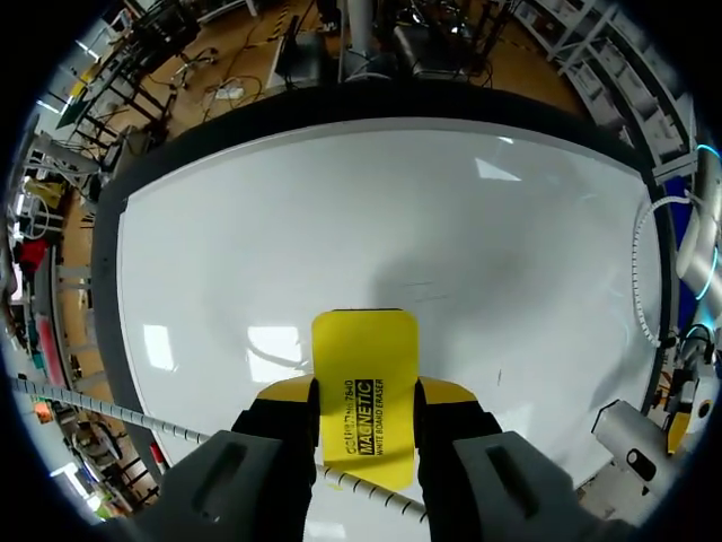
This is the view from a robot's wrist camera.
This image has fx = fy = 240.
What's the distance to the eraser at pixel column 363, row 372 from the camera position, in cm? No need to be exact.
10 centimetres

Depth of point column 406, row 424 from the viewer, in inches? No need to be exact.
4 inches

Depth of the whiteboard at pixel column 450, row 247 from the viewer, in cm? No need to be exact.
18 centimetres

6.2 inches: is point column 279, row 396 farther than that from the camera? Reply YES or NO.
NO

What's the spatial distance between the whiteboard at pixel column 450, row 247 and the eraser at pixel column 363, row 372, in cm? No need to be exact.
12 centimetres

